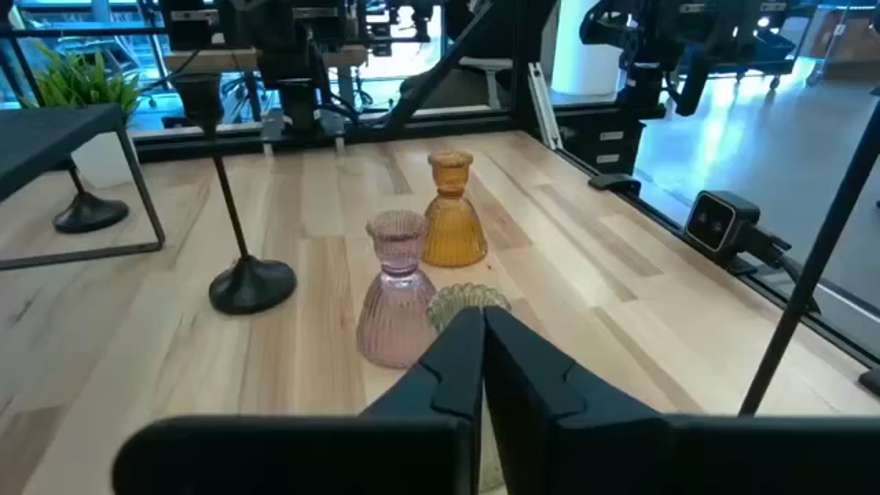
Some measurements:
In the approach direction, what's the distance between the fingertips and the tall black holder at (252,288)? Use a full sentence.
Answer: Along the tool axis, the tall black holder at (252,288) sits beyond the tool tip by 23.6 cm.
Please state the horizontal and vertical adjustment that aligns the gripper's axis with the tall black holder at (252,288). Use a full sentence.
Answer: The sideways and vertical offset from the gripper's axis to the tall black holder at (252,288) is 16.8 cm left and 9.7 cm down.
